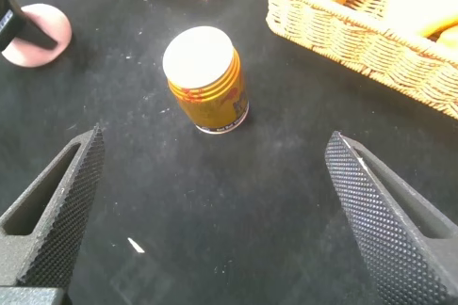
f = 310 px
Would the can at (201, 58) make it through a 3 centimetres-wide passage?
Nope.
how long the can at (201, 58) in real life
Approximately 10.3 centimetres.
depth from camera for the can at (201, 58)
Approximately 25.0 centimetres.
